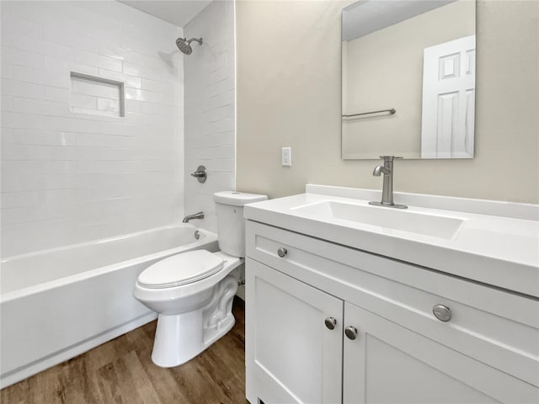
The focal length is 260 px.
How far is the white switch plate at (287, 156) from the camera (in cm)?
155.9
